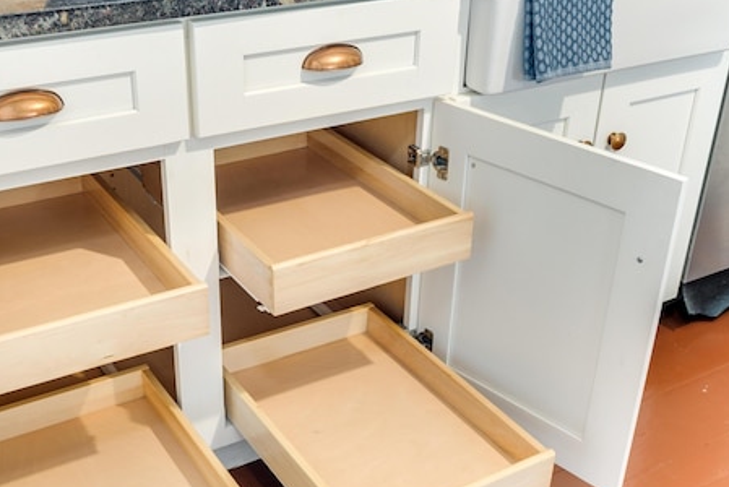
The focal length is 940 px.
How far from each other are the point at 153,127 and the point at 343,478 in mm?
616

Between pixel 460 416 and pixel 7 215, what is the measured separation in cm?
85

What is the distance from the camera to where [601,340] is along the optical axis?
1.41 metres

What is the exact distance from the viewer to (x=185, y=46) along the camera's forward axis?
1.29 meters

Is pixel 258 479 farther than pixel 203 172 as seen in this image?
Yes

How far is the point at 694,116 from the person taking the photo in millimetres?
1946

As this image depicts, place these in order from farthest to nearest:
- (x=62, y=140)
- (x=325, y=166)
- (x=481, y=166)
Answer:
(x=325, y=166), (x=481, y=166), (x=62, y=140)

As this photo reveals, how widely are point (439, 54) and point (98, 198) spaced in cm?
63

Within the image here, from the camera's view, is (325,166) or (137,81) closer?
(137,81)

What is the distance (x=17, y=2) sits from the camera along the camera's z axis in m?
1.18

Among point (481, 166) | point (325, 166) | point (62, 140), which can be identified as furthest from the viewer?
point (325, 166)

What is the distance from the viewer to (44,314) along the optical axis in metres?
1.30

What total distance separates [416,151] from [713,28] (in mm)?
657

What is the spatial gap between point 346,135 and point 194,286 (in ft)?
2.18

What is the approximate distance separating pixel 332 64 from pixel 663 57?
0.71 meters

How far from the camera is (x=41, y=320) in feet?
4.21

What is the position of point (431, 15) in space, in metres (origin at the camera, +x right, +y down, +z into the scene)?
(0.10, -0.36, 1.50)

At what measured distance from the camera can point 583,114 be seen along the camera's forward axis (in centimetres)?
177

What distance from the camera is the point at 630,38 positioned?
1705 millimetres

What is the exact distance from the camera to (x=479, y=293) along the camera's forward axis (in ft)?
5.34

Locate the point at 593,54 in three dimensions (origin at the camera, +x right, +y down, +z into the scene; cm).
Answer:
(39, -32, 161)

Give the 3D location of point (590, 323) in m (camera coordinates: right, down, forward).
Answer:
(0.34, 0.12, 1.43)

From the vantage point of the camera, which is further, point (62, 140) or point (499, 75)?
point (499, 75)
